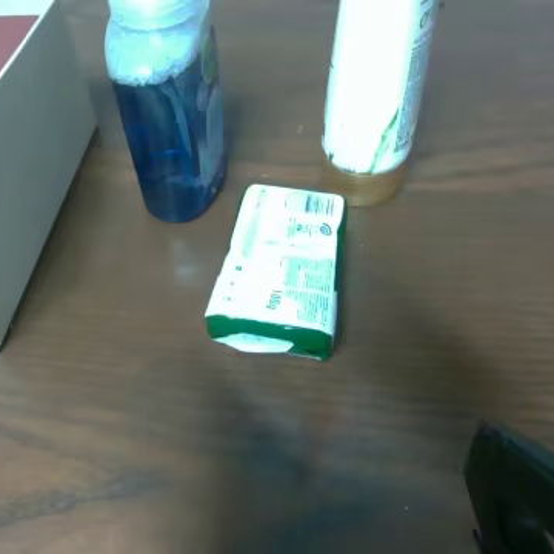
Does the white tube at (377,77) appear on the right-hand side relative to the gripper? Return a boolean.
True
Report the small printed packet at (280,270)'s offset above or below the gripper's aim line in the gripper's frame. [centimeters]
Down by 2.2 cm.
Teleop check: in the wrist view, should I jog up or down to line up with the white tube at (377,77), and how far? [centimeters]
Up by 5.9 cm.
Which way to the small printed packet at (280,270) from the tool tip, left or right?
Right.
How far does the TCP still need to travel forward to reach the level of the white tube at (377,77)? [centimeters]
Around 17.4 cm.
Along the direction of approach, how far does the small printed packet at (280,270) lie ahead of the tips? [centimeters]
Around 13.7 cm.
